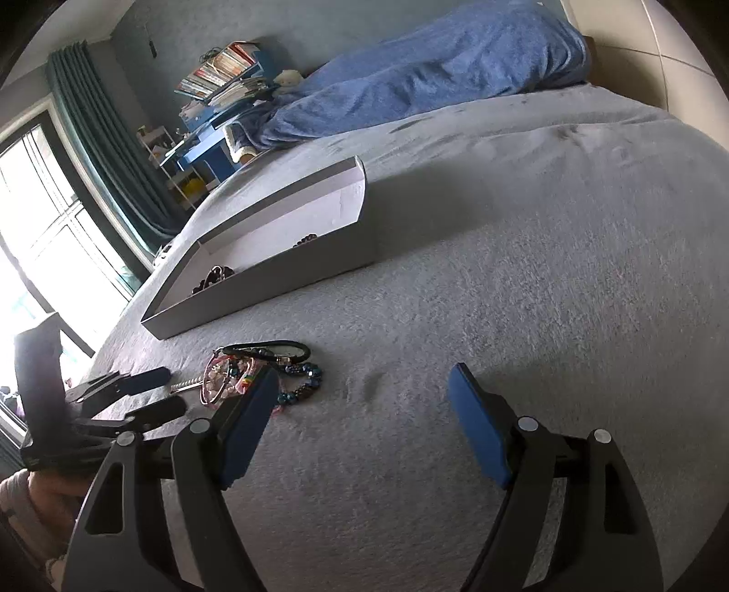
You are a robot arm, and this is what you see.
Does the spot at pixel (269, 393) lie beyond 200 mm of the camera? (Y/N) N
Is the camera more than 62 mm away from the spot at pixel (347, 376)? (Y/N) Y
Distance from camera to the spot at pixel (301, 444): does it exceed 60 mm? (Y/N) Y
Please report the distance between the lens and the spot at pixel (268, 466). 121 mm
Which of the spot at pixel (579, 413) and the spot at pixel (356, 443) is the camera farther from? the spot at pixel (356, 443)
